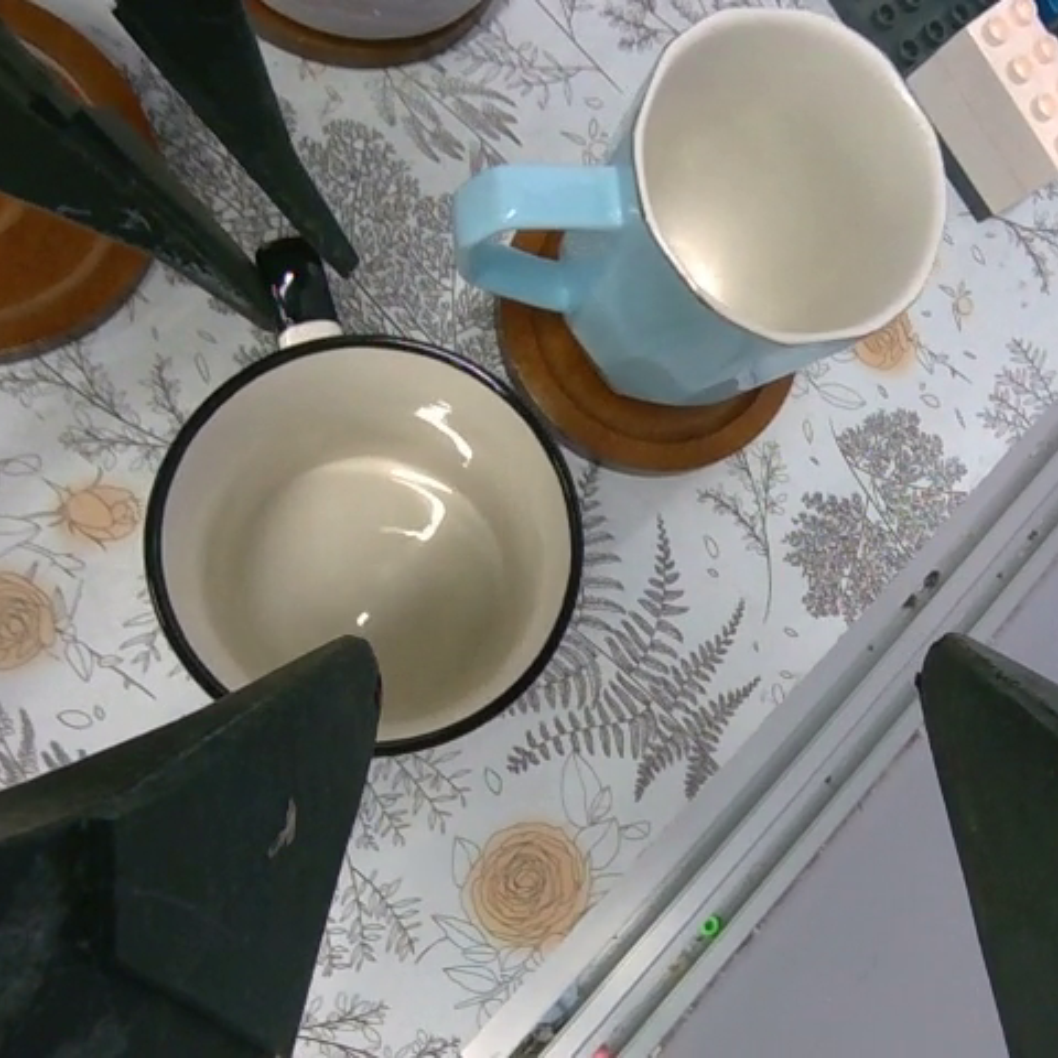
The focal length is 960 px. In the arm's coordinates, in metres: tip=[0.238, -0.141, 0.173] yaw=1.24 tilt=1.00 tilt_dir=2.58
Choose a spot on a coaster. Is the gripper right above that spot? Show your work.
Coaster: pixel (633, 435)
Going straight down, the gripper lands at: (552, 647)
Gap right in the picture ≈ 0.051 m
Gap up in the picture ≈ 0.068 m
Picture right, in the arm's axes = (cos(yaw), sin(yaw)) = (cos(1.24), sin(1.24)) = (0.325, 0.946)
Picture up, in the arm's axes = (-sin(yaw), cos(yaw)) = (-0.946, 0.325)
Move = gap right * picture right + gap up * picture up = 0.051 * (0.325, 0.946) + 0.068 * (-0.946, 0.325) = (-0.048, 0.070) m
Goal = tip + move = (0.238, -0.141) + (-0.048, 0.070) = (0.190, -0.071) m
Distance to move = sqrt((-0.048)^2 + 0.070^2) = 0.085 m
Lined up (within 0.02 m)? 0.085 >= 0.02, so no
